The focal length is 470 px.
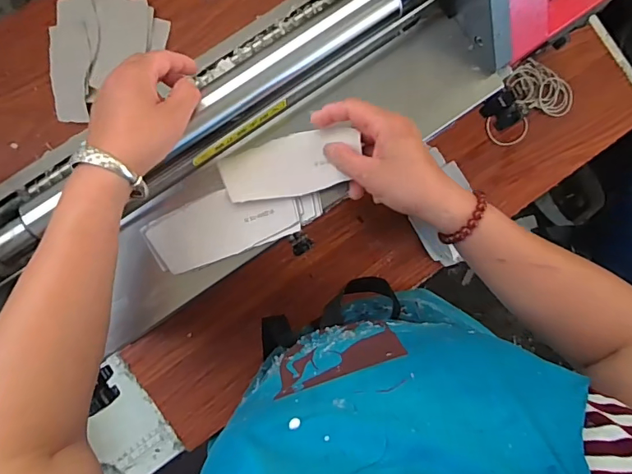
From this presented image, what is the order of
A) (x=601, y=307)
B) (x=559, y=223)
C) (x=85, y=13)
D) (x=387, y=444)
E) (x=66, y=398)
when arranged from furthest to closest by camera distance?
(x=559, y=223)
(x=85, y=13)
(x=601, y=307)
(x=66, y=398)
(x=387, y=444)

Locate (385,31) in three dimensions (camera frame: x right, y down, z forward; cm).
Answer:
(6.5, -19.2, 43.8)

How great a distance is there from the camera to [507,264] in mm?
386

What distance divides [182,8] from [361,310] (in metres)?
0.47

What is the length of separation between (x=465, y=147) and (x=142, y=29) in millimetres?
467

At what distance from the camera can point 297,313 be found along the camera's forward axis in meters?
0.65

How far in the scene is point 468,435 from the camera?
25.5 cm

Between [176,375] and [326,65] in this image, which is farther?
[176,375]

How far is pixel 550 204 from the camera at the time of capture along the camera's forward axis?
1340 mm

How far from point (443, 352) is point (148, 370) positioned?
18.14 inches

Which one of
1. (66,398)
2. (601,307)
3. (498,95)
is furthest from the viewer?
(498,95)

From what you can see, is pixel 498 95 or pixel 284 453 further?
pixel 498 95

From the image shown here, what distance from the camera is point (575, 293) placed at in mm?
377

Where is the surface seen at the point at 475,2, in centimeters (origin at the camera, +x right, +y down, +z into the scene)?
(14.6, -21.5, 42.8)

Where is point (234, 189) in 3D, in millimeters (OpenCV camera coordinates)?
(-74, -44, 427)

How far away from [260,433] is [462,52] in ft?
1.31

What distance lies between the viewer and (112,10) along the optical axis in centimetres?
61.8

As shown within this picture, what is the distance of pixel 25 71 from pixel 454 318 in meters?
0.63

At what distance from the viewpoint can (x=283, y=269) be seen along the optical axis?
2.103 ft

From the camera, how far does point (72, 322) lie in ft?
1.04

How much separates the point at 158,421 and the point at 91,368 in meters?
0.35

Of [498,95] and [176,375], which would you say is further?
[176,375]

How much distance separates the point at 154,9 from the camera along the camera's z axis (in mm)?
629
